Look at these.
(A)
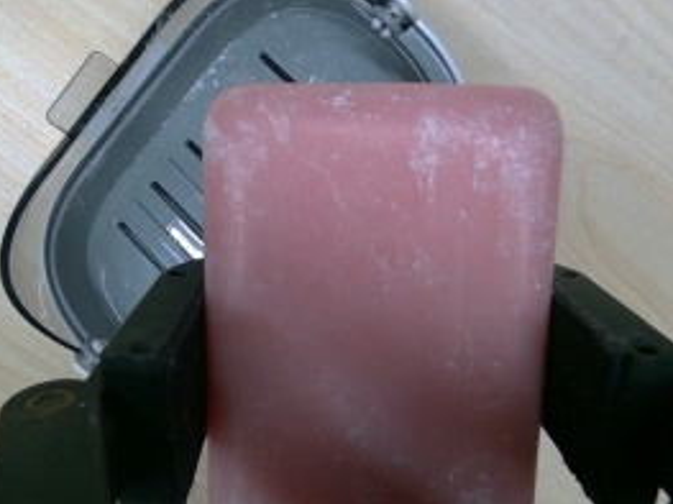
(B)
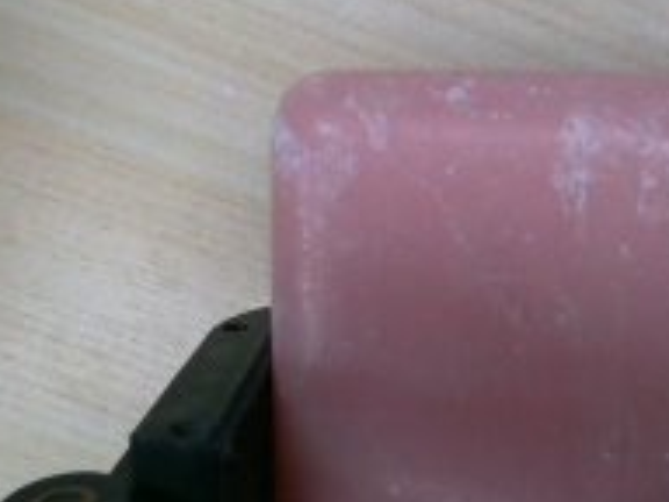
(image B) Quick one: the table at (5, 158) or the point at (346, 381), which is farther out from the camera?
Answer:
Between the point at (346, 381) and the table at (5, 158), the greater distance from the camera belongs to the table at (5, 158).
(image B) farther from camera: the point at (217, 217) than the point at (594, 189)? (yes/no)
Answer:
yes
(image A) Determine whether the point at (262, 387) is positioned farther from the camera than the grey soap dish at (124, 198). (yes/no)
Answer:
no
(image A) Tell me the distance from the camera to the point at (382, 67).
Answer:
The camera's distance to the point at (382, 67) comes out to 15.5 centimetres.
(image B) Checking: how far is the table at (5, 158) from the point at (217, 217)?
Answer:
distance from the table at (5, 158) to the point at (217, 217) is roughly 3.7 centimetres
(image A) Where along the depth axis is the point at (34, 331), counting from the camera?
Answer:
From where the picture was taken, the point at (34, 331) is about 20.3 centimetres away.
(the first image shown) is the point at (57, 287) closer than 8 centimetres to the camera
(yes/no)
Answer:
no
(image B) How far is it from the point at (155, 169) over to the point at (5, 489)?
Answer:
The segment joining the point at (155, 169) and the point at (5, 489) has a length of 6.6 centimetres.
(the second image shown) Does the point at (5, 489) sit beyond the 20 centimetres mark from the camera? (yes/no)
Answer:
no
